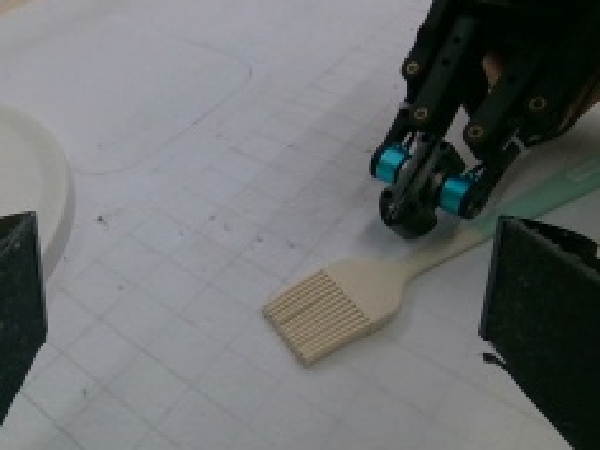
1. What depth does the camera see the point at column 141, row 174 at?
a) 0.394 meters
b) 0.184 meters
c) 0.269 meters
c)
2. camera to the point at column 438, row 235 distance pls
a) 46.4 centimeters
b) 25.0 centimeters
b)
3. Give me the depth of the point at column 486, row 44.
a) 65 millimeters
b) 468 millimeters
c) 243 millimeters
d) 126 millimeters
c)
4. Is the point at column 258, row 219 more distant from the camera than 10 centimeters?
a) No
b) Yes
b)
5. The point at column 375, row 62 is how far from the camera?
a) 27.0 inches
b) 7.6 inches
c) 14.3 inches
c)
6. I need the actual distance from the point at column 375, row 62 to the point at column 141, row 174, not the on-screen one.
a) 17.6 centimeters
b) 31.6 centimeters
a)
